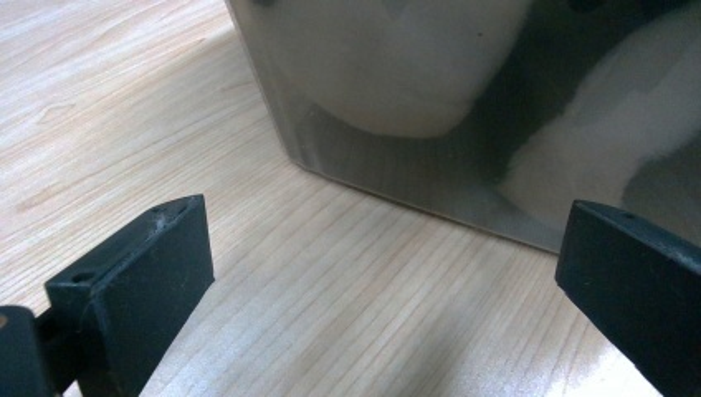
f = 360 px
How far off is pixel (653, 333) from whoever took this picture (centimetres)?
6.9
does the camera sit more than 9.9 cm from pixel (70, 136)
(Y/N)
Y.
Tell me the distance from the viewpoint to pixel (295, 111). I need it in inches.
5.6
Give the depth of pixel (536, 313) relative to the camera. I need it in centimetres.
13.8
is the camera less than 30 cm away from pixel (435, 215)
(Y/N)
Y.
